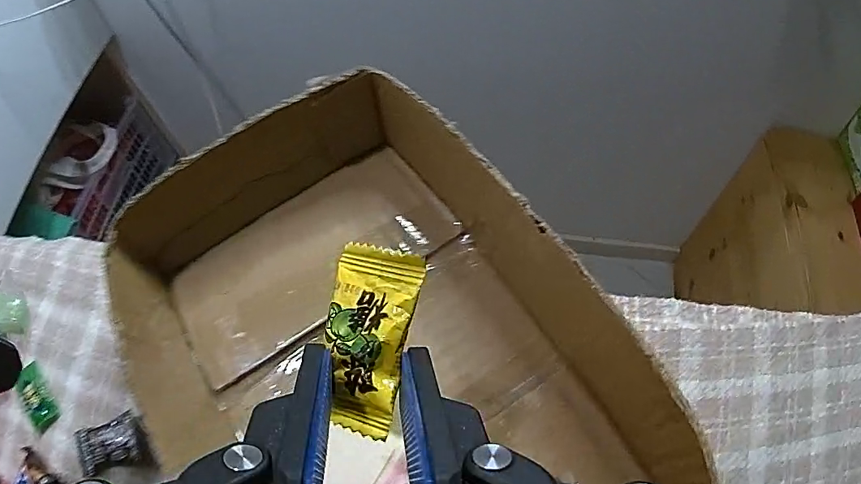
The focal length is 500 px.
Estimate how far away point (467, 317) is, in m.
0.233
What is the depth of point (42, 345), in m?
0.269
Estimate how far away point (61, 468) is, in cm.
23.1
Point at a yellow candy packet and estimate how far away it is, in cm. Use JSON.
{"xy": [376, 287], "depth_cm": 12.4}
